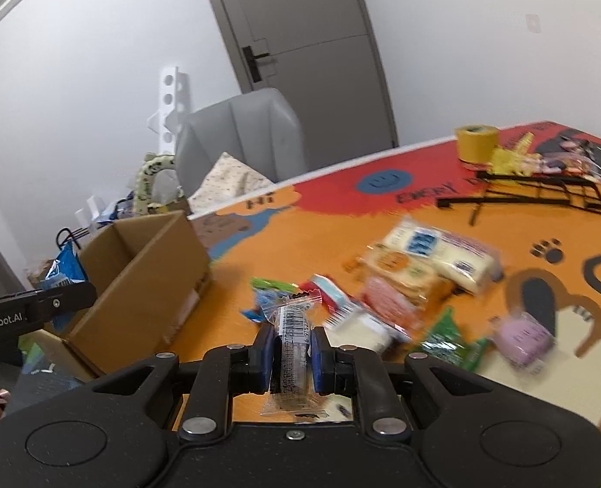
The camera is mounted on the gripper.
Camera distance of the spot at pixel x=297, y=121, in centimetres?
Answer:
approx. 100.8 centimetres
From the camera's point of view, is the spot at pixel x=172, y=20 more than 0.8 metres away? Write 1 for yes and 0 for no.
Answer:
1
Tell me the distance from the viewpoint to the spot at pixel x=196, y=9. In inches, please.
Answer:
approx. 58.9 inches
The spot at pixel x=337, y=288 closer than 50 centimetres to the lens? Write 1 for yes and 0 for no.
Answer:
1
